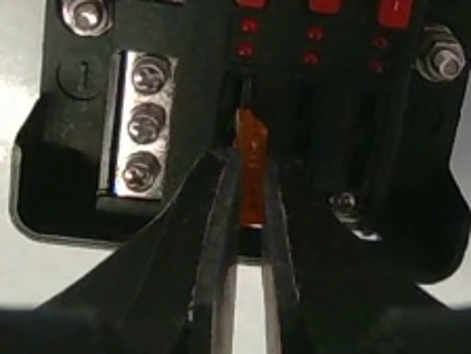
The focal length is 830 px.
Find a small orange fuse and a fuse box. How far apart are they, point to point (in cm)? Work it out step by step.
Small orange fuse: at (256, 139), depth ≈ 15.4 cm
Fuse box: at (68, 135), depth ≈ 16.1 cm
Difference in the image plane ≈ 3.7 cm
Depth difference = 16.1 - 15.4 = 0.7 cm
Distance = √(difference in the image plane² + depth difference²) = √(3.7² + 0.7²) = 3.8 cm
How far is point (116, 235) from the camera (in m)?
0.16
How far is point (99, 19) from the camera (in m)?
0.15
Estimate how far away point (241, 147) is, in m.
0.15
